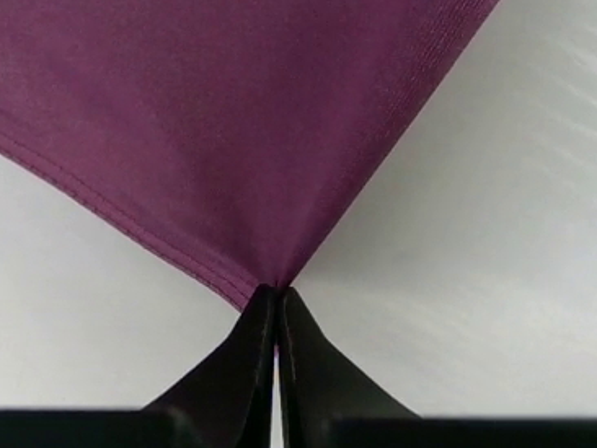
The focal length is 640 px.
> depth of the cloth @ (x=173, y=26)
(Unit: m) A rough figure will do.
0.14m
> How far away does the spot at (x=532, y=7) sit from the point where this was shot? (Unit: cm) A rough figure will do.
11cm
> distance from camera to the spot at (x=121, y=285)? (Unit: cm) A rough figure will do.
18cm
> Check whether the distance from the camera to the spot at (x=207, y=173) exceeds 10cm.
yes
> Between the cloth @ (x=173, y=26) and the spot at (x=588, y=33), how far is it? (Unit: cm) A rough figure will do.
8cm
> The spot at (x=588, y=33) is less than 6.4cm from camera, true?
no
